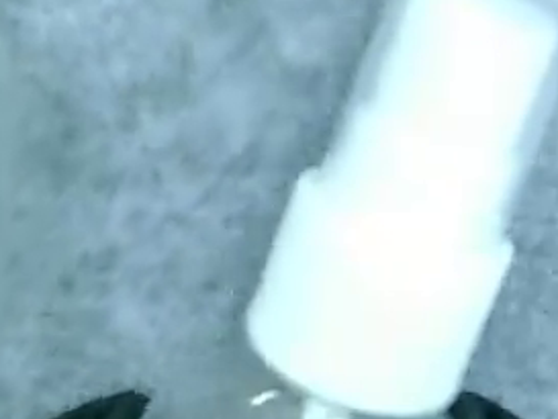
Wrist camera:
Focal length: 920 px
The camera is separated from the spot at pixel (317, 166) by 10.6 cm.
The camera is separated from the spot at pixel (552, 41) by 9.3 cm.
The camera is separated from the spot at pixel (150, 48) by 10.2 cm.
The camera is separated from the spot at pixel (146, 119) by 10.6 cm.
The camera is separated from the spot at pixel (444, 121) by 9.1 cm.
